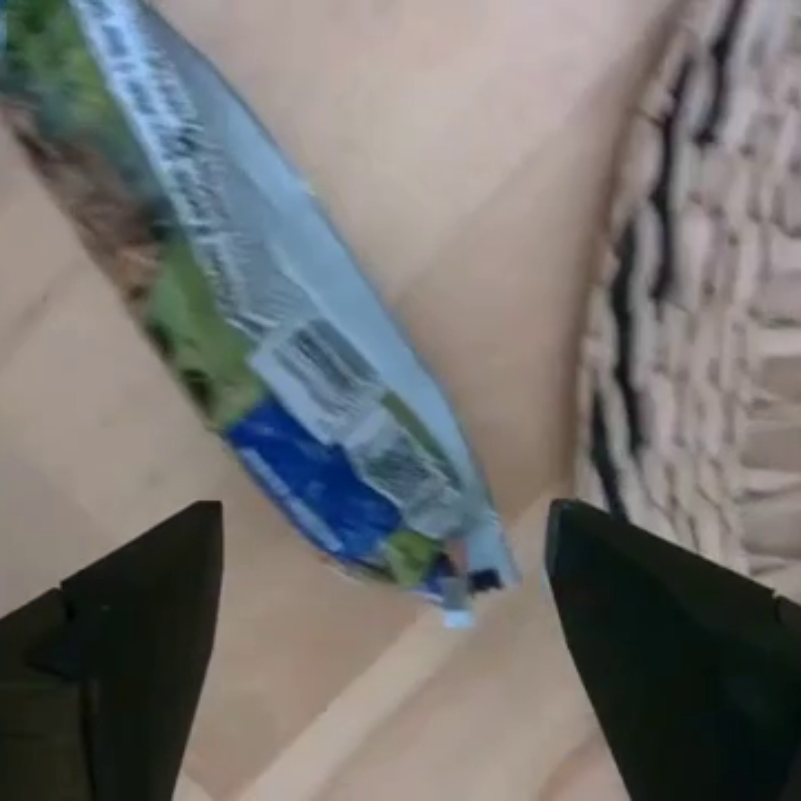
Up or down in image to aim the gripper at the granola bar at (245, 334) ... up
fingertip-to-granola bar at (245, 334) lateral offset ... 0.02 m to the left
